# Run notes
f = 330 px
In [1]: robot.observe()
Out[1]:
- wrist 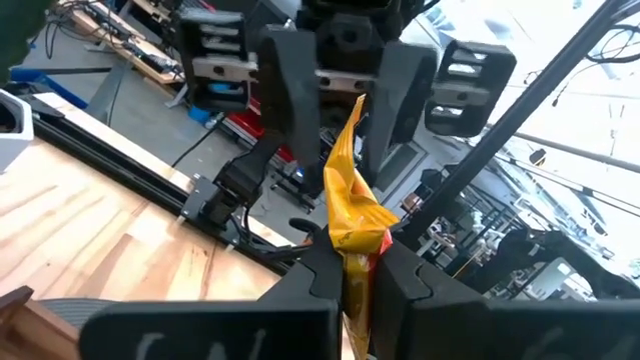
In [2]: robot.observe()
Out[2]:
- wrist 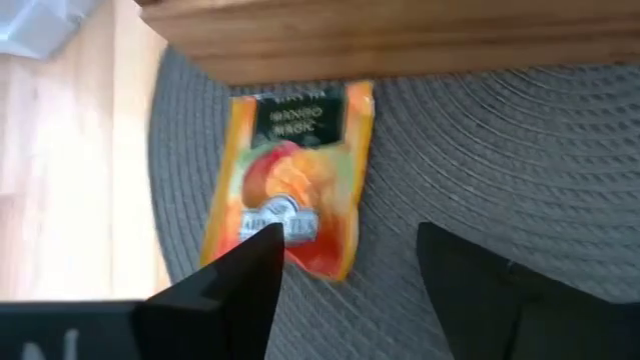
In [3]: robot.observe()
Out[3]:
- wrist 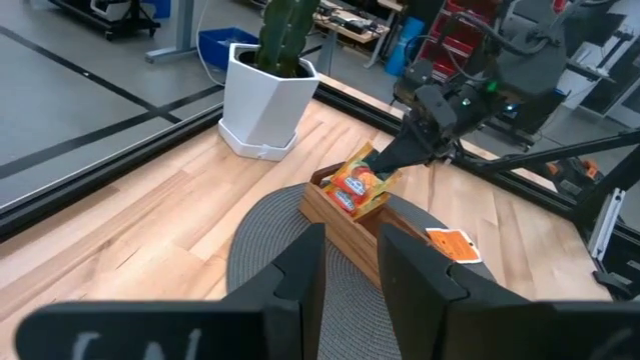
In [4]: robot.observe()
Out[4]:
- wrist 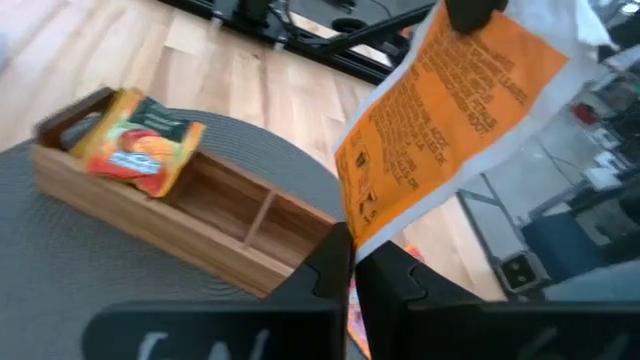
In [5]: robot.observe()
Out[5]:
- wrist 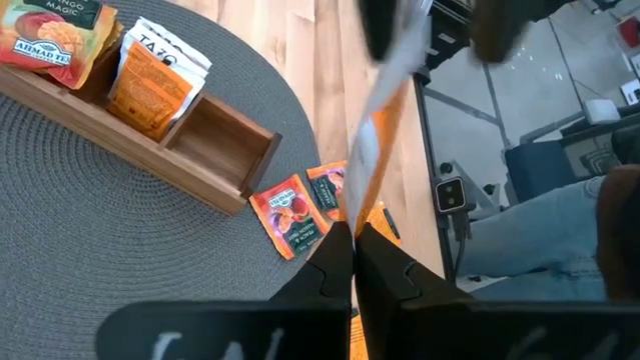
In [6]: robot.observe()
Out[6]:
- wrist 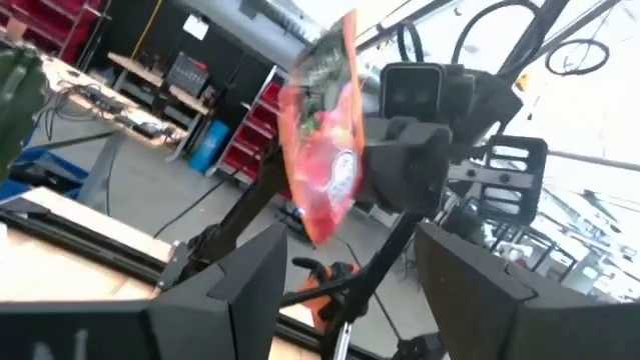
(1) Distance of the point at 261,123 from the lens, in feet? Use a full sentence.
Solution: The point at 261,123 has a depth from the camera of 15.1 ft.
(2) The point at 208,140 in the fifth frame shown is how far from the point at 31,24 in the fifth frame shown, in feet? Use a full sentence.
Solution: Measured in 3D, the distance from the point at 31,24 in the fifth frame shown to the point at 208,140 in the fifth frame shown is 0.5 ft.
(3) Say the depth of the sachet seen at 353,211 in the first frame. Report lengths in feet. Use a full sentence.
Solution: From the lens, the sachet seen at 353,211 in the first frame is about 0.3 ft away.
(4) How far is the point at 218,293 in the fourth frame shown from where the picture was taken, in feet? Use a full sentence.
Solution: The z-distance from the camera to the point at 218,293 in the fourth frame shown is 0.9 ft.
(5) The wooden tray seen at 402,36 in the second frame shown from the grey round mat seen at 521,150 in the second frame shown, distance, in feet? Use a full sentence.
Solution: Between the wooden tray seen at 402,36 in the second frame shown and the grey round mat seen at 521,150 in the second frame shown, the distance is 0.2 ft.
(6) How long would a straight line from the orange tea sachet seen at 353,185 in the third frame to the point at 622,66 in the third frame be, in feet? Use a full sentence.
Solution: The actual distance between the orange tea sachet seen at 353,185 in the third frame and the point at 622,66 in the third frame is close to 15.1 ft.
